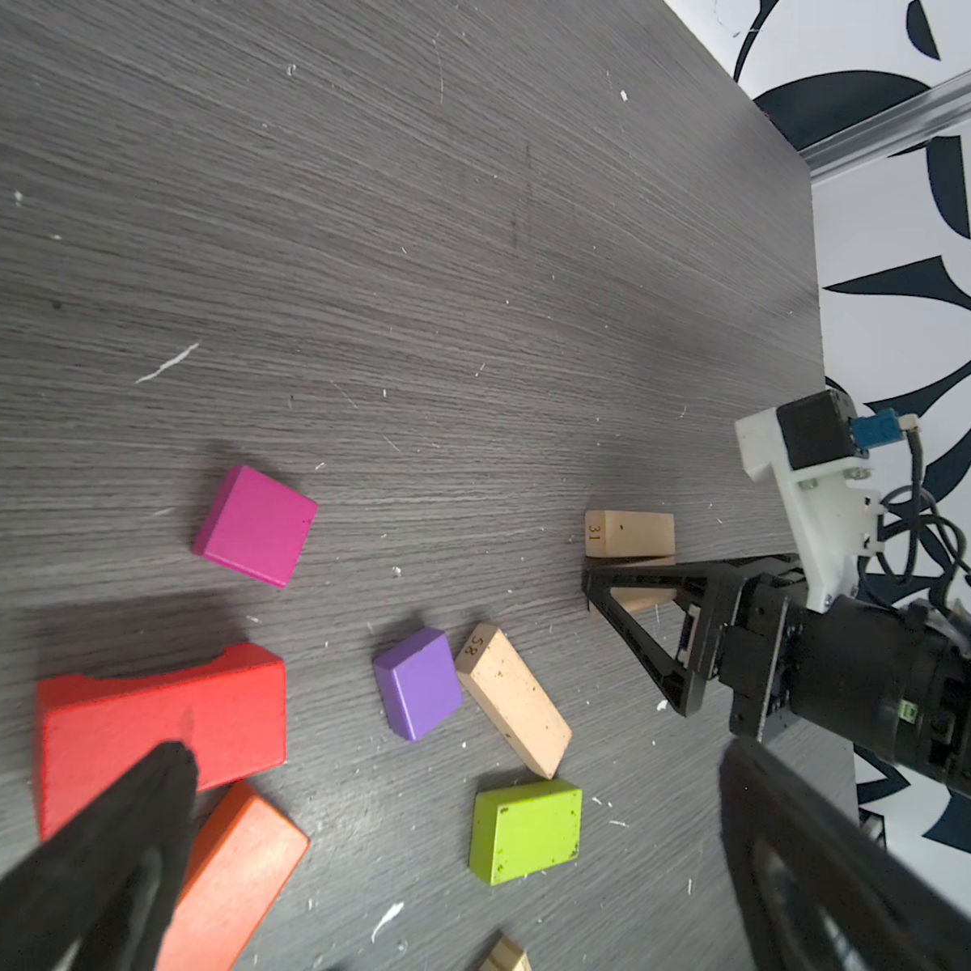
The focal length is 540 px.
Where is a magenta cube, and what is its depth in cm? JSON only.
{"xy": [261, 514], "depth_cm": 18.0}
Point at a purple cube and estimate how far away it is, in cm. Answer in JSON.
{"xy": [417, 679], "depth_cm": 21.5}
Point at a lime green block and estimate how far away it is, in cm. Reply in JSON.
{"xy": [525, 817], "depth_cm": 24.7}
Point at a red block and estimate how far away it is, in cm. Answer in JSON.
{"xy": [218, 705], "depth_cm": 15.3}
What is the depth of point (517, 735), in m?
0.251
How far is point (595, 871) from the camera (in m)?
0.297
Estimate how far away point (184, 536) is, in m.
0.178
